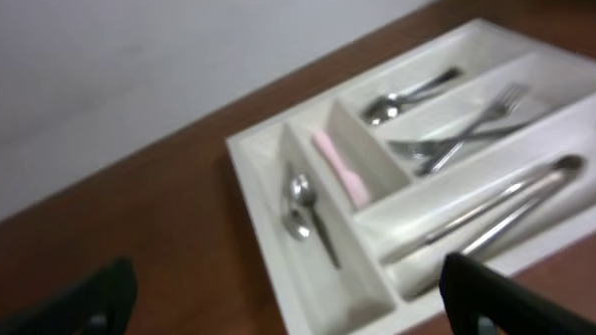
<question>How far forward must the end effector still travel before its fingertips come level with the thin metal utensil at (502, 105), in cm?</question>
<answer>33.6 cm</answer>
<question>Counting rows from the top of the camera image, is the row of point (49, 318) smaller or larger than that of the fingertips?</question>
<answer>Larger</answer>
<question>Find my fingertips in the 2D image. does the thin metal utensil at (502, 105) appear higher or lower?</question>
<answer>Higher</answer>
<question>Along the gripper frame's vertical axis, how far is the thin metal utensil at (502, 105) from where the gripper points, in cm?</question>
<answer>Down by 5.2 cm</answer>
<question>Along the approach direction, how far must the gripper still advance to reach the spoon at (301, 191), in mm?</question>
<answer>278 mm</answer>
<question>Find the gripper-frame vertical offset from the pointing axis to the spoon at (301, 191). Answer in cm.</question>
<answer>Down by 14.7 cm</answer>
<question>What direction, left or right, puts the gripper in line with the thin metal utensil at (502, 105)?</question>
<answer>Right</answer>
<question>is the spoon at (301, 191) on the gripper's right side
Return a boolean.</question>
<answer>True</answer>
